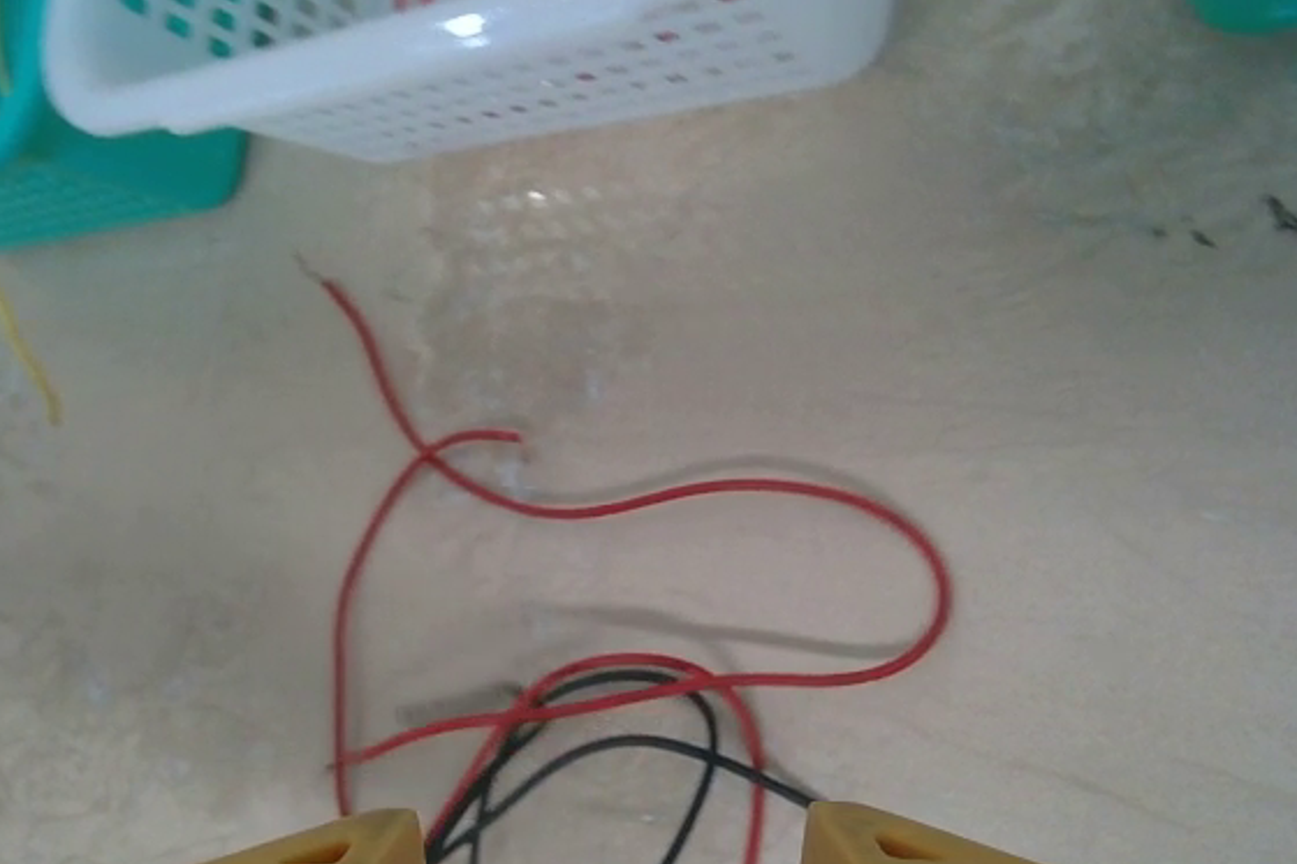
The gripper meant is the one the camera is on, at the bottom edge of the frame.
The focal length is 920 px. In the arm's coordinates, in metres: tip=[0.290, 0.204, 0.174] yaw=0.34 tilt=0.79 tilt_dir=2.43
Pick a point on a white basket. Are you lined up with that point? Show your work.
White basket: pixel (295, 54)
Where the gripper would land, going straight down: (901, 760)
Gap right in the image ≈ -0.110 m
Gap up in the image ≈ 0.167 m
Image right, in the arm's axes = (cos(yaw), sin(yaw)) = (cos(0.34), sin(0.34)) = (0.943, 0.333)
Image up, in the arm's axes = (-sin(yaw), cos(yaw)) = (-0.333, 0.943)
Move = gap right × image right + gap up × image up = -0.110 × (0.943, 0.333) + 0.167 × (-0.333, 0.943) = (-0.159, 0.121) m
Goal = tip + move = (0.290, 0.204) + (-0.159, 0.121) = (0.131, 0.325) m
Distance to move = √((-0.159)² + 0.121²) = 0.200 m
Lined up (within 0.02 m)? 0.200 ≥ 0.02, so no
